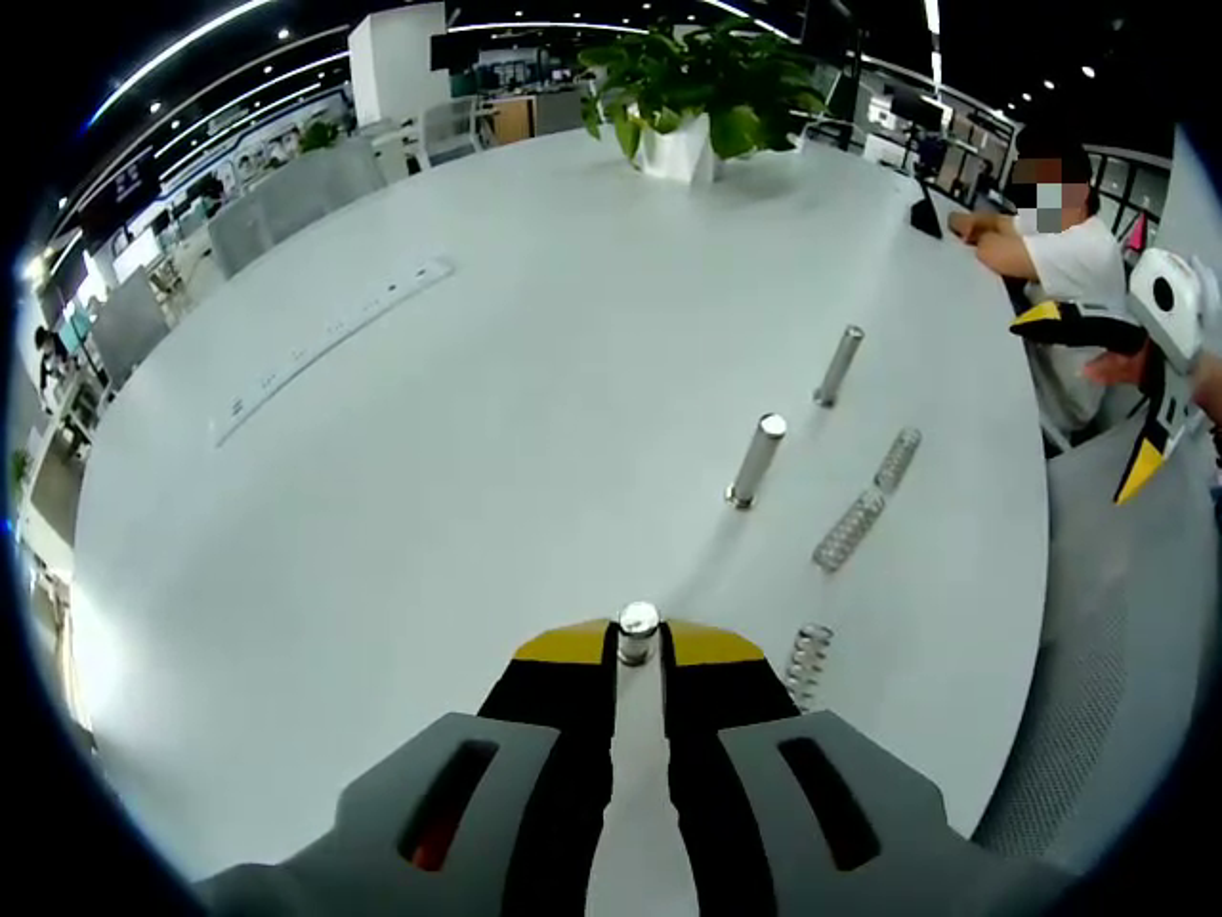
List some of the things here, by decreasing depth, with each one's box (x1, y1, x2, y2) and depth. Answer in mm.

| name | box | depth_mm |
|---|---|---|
| gray office chair | [420, 96, 483, 168] | 2025 |
| metal spring | [811, 489, 886, 573] | 180 |
| metal spring | [785, 625, 834, 713] | 147 |

